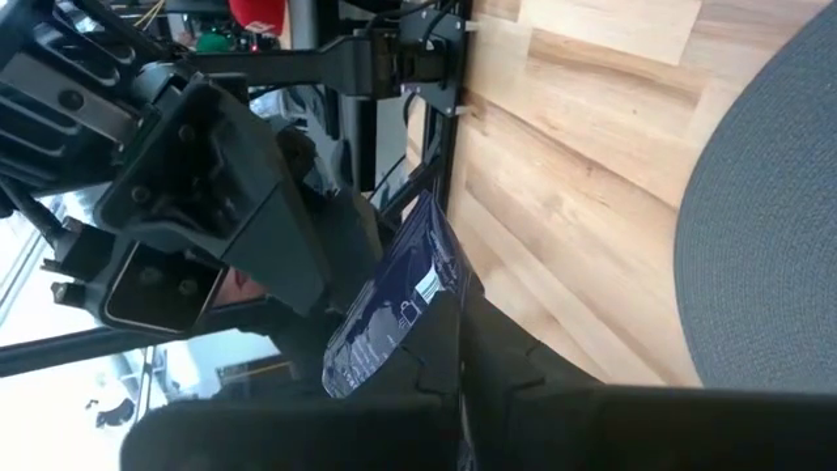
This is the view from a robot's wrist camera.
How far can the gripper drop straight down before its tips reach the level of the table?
25.3 cm
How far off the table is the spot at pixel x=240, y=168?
29.9 cm
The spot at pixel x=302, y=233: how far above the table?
28.5 cm
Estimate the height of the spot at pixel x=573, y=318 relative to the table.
0.0 cm
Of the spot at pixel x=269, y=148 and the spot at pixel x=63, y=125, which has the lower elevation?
the spot at pixel x=269, y=148
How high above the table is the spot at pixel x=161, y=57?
31.9 cm
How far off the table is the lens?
29.8 cm
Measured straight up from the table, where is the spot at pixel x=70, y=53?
34.4 cm
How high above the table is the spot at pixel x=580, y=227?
0.0 cm
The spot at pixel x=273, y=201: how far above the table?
29.1 cm
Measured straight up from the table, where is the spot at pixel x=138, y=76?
32.7 cm
